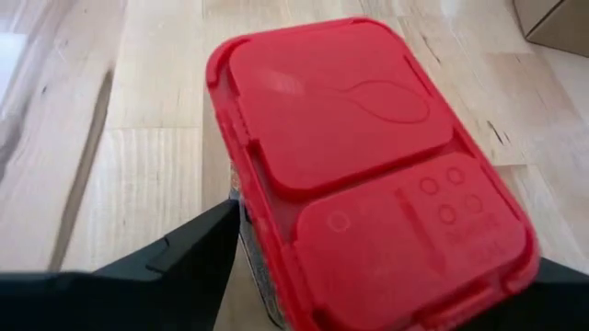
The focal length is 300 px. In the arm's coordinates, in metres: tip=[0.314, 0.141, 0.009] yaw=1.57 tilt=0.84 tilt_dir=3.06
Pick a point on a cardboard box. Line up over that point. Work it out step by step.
Cardboard box: at (553, 18)
Going straight down, the gripper lands at: (323, 217)
Gap right in the image ≈ 0.160 m
Gap up in the image ≈ 0.141 m
Image right, in the arm's axes = (cos(yaw), sin(yaw)) = (cos(1.57), sin(1.57)) = (0.001, 1.000)
Image up, in the arm's axes = (-sin(yaw), cos(yaw)) = (-1.000, 0.001)
Move = gap right * image right + gap up * image up = 0.160 * (0.001, 1.000) + 0.141 * (-1.000, 0.001) = (-0.141, 0.160) m
Goal = tip + move = (0.314, 0.141) + (-0.141, 0.160) = (0.173, 0.301) m
Distance to move = sqrt((-0.141)^2 + 0.160^2) = 0.213 m
Already lined up (within 0.02 m)? 0.213 >= 0.02, so no
